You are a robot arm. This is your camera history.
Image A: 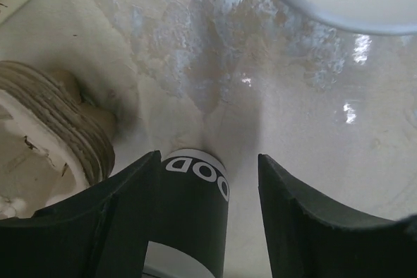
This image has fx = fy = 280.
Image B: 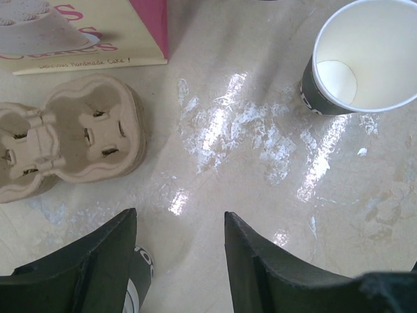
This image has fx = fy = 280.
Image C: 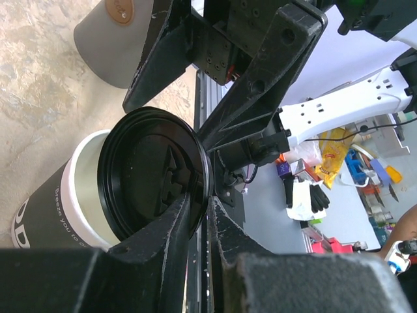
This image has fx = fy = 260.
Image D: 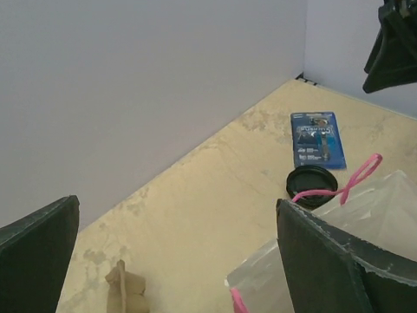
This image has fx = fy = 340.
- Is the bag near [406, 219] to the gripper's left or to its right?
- That's right.
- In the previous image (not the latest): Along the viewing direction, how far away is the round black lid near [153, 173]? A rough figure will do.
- It's 17 centimeters away.
